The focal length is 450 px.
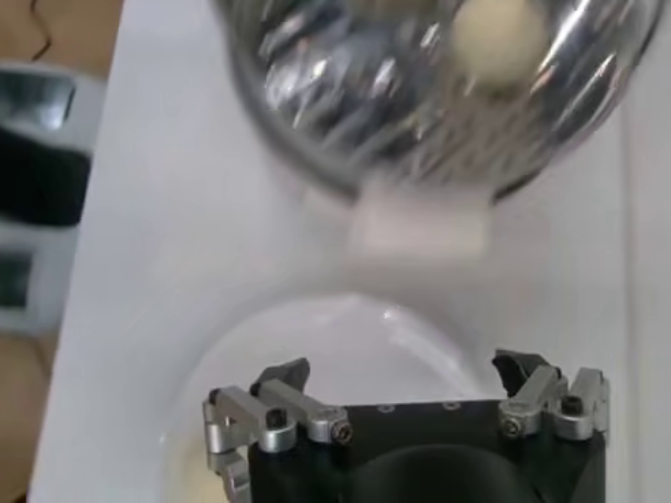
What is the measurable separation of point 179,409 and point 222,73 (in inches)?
13.82

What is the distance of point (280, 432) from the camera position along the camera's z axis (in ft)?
0.470

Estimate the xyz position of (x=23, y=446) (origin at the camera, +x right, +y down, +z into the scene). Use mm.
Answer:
(-724, 455, 1125)

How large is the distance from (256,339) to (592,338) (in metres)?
0.359

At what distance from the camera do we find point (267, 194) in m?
0.485

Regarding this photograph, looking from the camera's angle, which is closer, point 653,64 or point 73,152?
point 653,64

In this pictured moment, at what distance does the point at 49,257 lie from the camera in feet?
3.308

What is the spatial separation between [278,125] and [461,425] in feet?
0.781

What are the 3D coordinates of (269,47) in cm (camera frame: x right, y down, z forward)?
(-4.9, -15.5, 35.2)

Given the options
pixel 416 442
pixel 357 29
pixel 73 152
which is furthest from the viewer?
pixel 73 152

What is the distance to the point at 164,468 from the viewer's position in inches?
16.82

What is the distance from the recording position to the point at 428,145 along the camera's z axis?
0.341 m

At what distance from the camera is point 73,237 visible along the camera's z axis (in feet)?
3.331

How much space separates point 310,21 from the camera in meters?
0.359

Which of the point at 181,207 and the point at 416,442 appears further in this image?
the point at 181,207

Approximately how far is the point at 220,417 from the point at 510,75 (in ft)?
0.993

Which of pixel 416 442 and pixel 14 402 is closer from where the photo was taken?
pixel 416 442

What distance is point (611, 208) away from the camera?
0.501 m

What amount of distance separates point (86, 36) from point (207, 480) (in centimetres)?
136.2

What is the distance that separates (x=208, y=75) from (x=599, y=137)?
45.9cm

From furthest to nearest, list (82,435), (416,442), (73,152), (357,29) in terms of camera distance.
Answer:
(73,152), (82,435), (357,29), (416,442)

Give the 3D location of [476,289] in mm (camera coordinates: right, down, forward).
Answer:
(152, 40, 476)

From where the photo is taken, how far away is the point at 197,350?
0.451 meters
